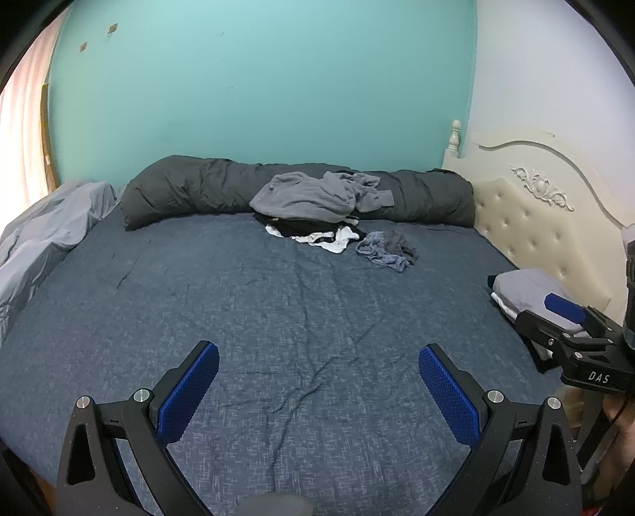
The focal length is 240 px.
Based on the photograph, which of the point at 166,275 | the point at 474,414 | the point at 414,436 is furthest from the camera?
the point at 166,275

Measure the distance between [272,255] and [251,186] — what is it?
37.8 centimetres

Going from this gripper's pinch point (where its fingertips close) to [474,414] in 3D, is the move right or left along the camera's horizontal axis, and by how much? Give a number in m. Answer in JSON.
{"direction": "right", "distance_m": 0.054}

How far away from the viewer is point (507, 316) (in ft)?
1.939

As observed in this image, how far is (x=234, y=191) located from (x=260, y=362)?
73.8cm

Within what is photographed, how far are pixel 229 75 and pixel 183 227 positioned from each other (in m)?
0.814

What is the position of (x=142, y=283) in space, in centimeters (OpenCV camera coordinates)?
(-52.2, 3.9, 59.0)

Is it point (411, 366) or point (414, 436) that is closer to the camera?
point (414, 436)

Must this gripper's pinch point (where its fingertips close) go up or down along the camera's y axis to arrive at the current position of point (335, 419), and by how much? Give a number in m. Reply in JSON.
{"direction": "down", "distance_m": 0.241}

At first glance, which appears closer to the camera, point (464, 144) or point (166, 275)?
point (166, 275)

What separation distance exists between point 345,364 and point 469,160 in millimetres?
1261

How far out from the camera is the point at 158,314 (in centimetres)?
51.5

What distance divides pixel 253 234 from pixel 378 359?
24.09 inches

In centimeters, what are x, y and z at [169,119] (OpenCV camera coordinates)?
(-78.9, -80.0, 93.9)

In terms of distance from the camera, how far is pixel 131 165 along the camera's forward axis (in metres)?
1.015

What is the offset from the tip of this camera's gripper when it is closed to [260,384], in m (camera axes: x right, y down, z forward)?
(-0.111, 0.188, 0.302)

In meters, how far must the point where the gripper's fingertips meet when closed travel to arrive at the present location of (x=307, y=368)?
0.383

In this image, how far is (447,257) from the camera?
889 millimetres

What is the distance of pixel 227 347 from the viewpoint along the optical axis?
1.597 ft

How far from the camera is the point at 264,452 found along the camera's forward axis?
0.321m

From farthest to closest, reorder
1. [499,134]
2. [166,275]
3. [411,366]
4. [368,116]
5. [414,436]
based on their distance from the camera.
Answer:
[368,116] → [499,134] → [166,275] → [411,366] → [414,436]

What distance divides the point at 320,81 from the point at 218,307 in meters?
1.156

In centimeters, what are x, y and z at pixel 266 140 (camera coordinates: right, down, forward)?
(-26.5, -67.2, 112.6)

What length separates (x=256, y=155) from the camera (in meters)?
1.162

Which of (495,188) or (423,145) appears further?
(423,145)

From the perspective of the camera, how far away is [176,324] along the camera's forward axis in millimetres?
506

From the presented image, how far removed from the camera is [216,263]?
2.343ft
